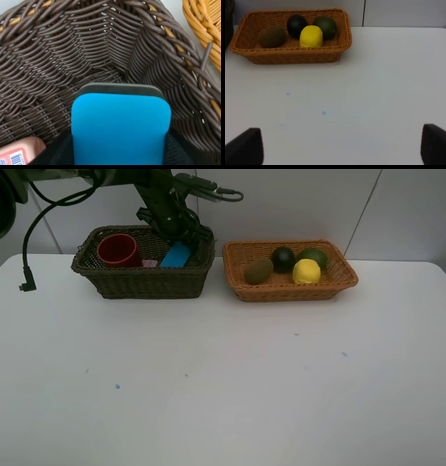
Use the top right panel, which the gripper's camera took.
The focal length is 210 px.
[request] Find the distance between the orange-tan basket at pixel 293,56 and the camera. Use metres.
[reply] ~0.505 metres
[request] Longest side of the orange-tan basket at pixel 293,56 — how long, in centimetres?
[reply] ~29.0 centimetres
